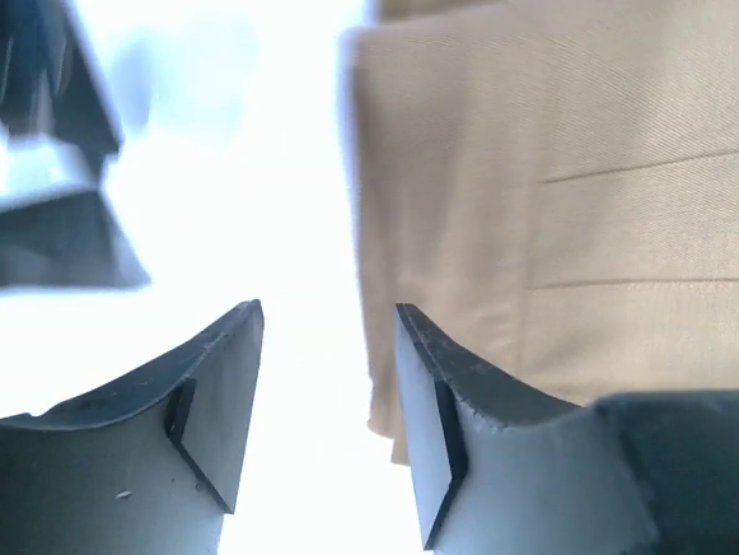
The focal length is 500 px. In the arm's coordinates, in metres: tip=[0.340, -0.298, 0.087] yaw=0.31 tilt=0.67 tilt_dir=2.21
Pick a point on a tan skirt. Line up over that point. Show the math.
Tan skirt: at (546, 173)
Going straight down, the gripper lands at: (373, 251)
Error right in the image ~ 0.069 m
Error up in the image ~ 0.035 m
Image right, in the arm's axes = (cos(yaw), sin(yaw)) = (cos(0.31), sin(0.31)) = (0.952, 0.305)
Image up, in the arm's axes = (-sin(yaw), cos(yaw)) = (-0.305, 0.952)
Move = error right * image right + error up * image up = 0.069 * (0.952, 0.305) + 0.035 * (-0.305, 0.952) = (0.055, 0.054) m
Goal = tip + move = (0.340, -0.298) + (0.055, 0.054) = (0.395, -0.244) m
Length of the move = sqrt(0.055**2 + 0.054**2) = 0.077 m
Already lined up (within 0.02 m)? 0.077 >= 0.02, so no
